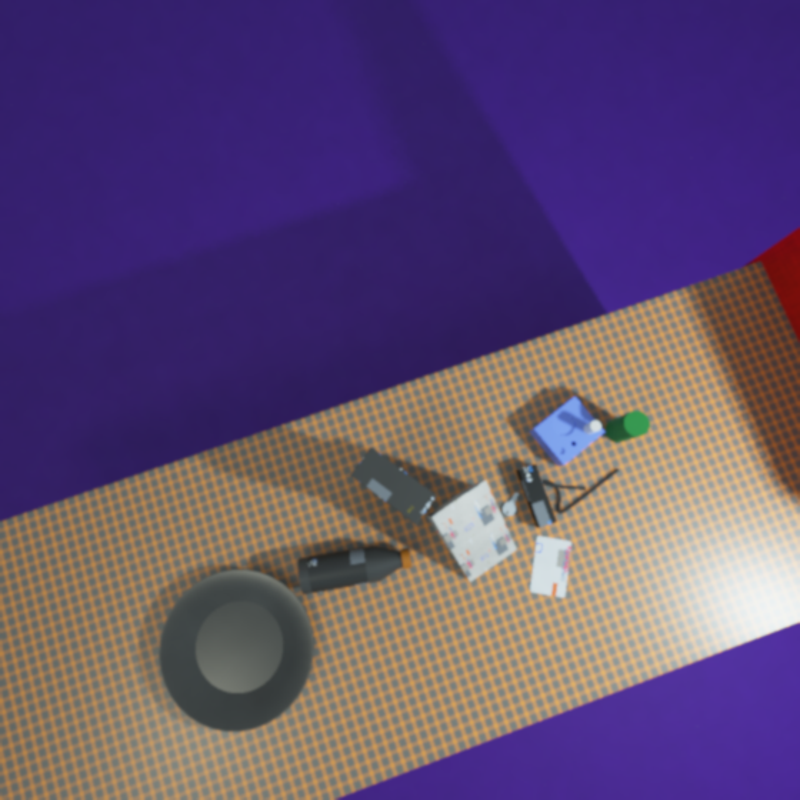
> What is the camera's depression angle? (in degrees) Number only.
80
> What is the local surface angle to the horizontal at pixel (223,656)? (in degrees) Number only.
0
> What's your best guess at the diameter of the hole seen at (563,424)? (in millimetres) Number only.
36
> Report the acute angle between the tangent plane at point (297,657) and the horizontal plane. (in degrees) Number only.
22
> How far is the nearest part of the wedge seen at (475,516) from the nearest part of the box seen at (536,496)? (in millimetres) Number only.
45
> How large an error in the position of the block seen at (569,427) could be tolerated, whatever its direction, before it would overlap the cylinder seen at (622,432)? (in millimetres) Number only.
13
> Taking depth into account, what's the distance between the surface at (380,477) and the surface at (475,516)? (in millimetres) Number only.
161
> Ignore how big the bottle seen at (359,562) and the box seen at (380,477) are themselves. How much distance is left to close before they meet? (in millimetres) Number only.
39
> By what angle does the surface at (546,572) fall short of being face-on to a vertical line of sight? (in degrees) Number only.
0
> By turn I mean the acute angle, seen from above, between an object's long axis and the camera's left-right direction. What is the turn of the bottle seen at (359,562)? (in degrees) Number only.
9
